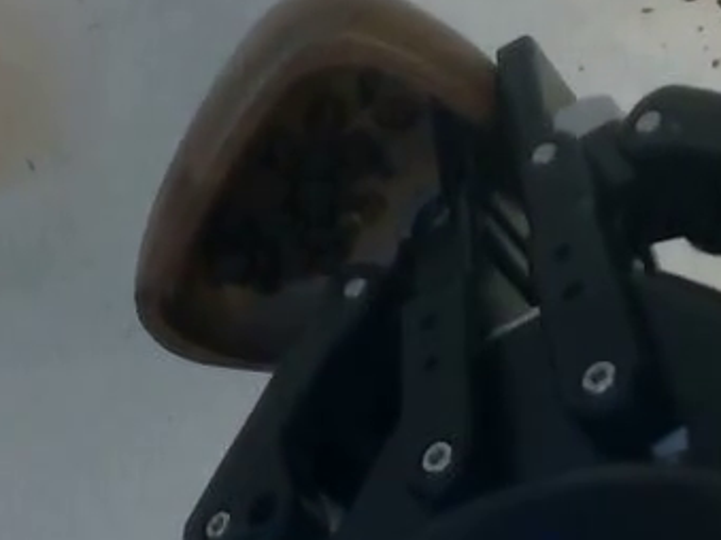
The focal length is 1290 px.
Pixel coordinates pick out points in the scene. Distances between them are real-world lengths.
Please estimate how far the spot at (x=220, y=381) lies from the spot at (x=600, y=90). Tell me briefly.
approx 7.6 inches
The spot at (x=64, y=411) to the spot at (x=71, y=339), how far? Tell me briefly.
1.7 inches or so.
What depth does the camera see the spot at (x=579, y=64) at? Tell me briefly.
Roughly 17.0 inches from the viewpoint.
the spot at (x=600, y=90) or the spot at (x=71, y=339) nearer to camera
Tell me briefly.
I'd say the spot at (x=600, y=90).
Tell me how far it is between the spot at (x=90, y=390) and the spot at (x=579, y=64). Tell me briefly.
My estimate is 9.3 inches.
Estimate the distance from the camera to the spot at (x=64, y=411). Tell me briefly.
21.0 inches or so.
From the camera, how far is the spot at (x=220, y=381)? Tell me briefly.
About 20.6 inches.
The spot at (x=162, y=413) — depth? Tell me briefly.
The spot at (x=162, y=413) sits about 21.1 inches away.
